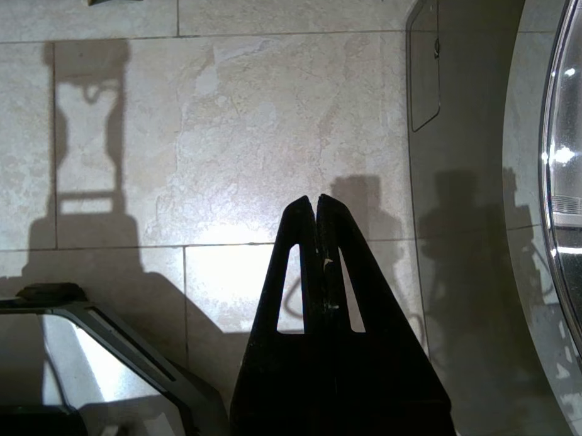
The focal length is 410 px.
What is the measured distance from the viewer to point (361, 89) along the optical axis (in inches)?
25.40

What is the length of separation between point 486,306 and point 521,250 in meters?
0.106

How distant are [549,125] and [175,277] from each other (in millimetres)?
526

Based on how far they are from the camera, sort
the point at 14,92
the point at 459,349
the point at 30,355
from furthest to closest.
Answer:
the point at 14,92 > the point at 459,349 > the point at 30,355

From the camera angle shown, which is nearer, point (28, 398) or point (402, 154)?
point (28, 398)

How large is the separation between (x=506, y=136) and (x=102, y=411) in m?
0.441

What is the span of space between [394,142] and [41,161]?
1.829ft

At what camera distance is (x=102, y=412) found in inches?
14.93

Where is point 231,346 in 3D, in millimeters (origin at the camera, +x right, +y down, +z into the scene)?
(-94, 202, 633)

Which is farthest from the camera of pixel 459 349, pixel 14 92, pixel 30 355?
pixel 14 92

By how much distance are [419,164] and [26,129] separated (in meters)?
0.606

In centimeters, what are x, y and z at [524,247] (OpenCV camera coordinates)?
(18.3, 2.4, 32.2)

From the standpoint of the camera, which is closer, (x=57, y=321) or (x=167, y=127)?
(x=57, y=321)

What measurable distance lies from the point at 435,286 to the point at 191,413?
35.0 centimetres

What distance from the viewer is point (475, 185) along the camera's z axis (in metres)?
0.416

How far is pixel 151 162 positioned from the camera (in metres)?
0.636

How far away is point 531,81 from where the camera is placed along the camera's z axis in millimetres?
306

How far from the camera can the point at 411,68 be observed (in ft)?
1.985

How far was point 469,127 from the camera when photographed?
423mm

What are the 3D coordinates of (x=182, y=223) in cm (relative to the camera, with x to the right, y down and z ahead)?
(-17.0, 0.9, 63.5)

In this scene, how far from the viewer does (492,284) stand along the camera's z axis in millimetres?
392

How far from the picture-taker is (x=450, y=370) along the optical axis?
1.712 feet

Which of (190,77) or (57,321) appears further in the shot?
(190,77)
